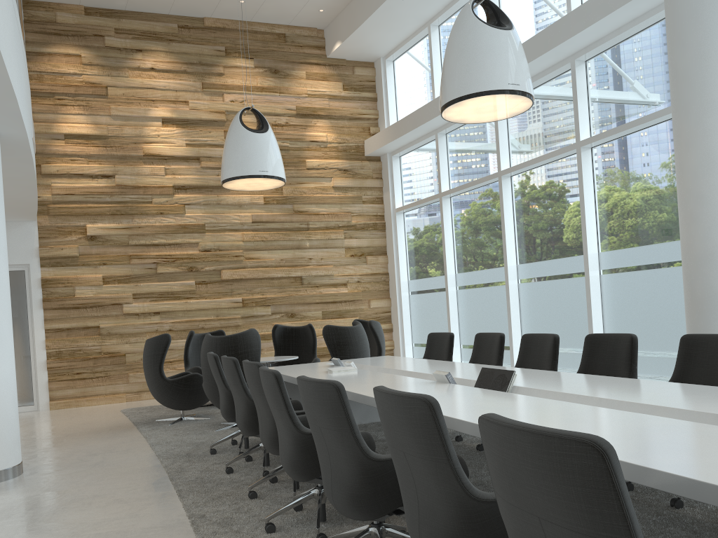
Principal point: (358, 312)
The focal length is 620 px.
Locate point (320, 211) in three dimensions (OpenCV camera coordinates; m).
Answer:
(-0.74, -1.90, 11.78)

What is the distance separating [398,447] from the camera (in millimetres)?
2286

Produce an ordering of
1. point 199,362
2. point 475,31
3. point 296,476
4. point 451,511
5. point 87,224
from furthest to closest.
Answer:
point 87,224 → point 199,362 → point 475,31 → point 296,476 → point 451,511

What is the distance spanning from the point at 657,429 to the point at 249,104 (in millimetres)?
10416

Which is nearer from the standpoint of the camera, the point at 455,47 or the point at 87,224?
the point at 455,47

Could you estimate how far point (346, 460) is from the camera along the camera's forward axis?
277cm

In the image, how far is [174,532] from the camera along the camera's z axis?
3769 mm

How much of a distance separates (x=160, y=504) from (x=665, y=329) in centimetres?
559

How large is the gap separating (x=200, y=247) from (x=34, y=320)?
293 cm

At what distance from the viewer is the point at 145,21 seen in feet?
35.3

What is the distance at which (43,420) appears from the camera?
897 centimetres

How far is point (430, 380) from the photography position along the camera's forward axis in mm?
4811

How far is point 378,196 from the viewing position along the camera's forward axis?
12222mm

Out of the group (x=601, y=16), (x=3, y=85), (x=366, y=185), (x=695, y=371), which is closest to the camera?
(x=695, y=371)

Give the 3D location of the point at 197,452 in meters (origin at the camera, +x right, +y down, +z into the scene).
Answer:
(-1.55, 1.36, 5.98)

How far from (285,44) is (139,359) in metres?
6.36

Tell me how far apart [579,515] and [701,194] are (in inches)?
198

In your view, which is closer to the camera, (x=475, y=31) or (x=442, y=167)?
(x=475, y=31)

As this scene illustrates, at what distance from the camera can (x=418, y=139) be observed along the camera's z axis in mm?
11148

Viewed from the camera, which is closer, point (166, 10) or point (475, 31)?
point (475, 31)

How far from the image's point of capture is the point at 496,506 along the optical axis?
204 centimetres

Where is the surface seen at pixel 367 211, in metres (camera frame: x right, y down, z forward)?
(0.17, -1.95, 12.12)

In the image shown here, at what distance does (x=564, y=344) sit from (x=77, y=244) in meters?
7.86
